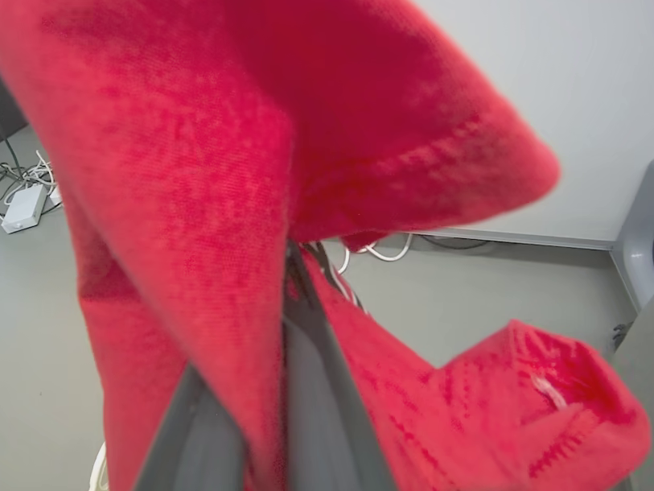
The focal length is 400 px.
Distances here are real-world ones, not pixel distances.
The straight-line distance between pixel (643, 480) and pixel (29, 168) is 165.6 cm.
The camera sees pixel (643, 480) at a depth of 37.5 cm.
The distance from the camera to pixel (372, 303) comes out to 73.9 cm.
